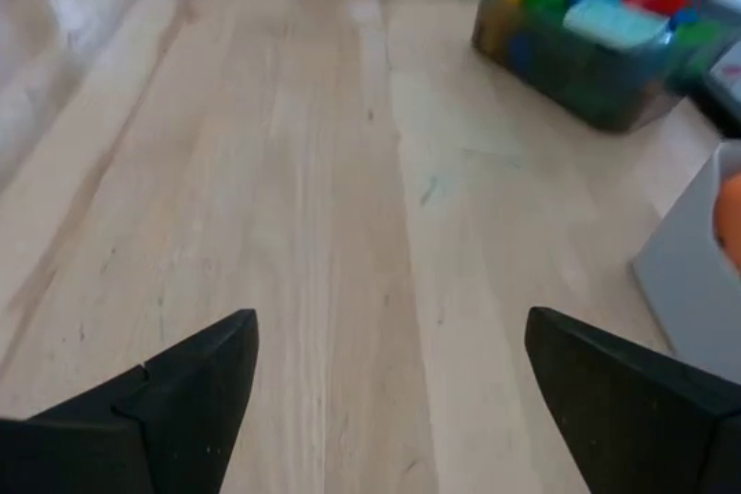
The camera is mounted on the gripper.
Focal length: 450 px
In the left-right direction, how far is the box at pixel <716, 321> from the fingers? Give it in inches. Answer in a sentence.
Lining my fingers up with the box at pixel <716, 321> takes a sideways move of 6.6 in right.
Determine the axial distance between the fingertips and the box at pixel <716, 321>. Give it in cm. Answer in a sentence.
Measured along the approach axis, the fingertips are short of the box at pixel <716, 321> by 9.1 cm.
